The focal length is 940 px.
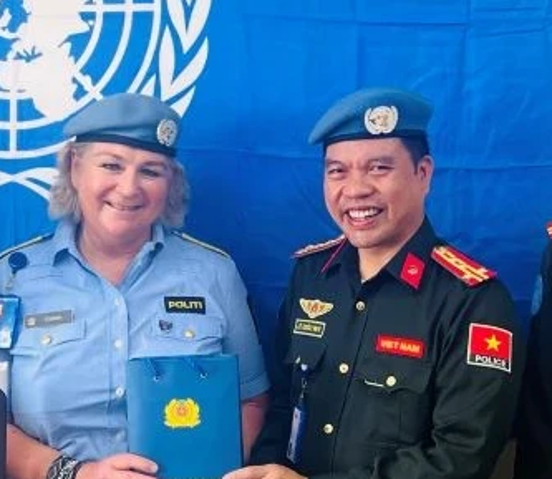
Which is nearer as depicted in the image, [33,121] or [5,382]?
[5,382]

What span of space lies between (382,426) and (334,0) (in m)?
0.96

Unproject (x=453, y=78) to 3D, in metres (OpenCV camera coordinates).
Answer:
(0.40, -0.36, 2.11)

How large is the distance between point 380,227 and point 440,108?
19.9 inches

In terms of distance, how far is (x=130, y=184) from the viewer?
1.77 metres

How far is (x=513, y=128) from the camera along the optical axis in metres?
2.11

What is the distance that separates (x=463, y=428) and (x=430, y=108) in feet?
1.96

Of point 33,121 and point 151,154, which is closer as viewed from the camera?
point 151,154

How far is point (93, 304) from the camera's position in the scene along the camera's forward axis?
1832 mm

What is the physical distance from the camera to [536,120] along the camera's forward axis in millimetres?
2099

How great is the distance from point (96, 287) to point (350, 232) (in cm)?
51

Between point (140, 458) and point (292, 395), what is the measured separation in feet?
1.18

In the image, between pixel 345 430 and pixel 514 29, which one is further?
pixel 514 29

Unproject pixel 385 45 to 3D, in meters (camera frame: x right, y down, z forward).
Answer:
(0.25, -0.44, 2.11)

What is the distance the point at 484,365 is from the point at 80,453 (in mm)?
787

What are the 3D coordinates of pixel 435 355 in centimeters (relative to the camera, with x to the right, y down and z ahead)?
(29, 21, 172)

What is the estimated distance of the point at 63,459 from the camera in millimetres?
1765

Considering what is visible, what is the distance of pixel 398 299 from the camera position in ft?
5.81

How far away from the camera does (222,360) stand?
167 cm

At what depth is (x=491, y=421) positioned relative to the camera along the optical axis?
1659mm

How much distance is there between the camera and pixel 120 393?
5.94ft
